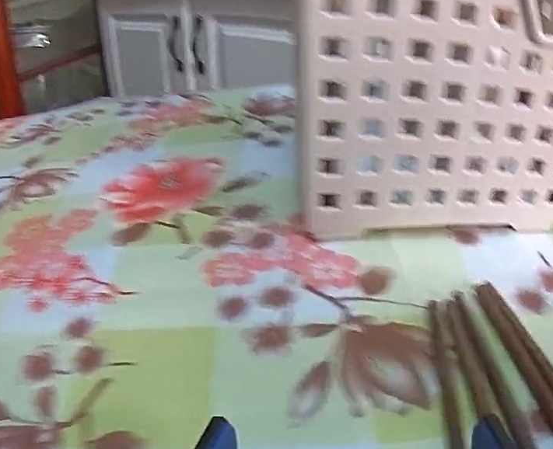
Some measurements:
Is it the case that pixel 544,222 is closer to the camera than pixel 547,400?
no

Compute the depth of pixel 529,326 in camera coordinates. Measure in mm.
180 millimeters

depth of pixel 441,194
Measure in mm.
222 millimeters

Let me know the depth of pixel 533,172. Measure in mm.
215 millimeters

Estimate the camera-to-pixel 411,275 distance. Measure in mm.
211 millimeters

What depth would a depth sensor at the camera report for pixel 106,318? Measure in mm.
201 millimeters

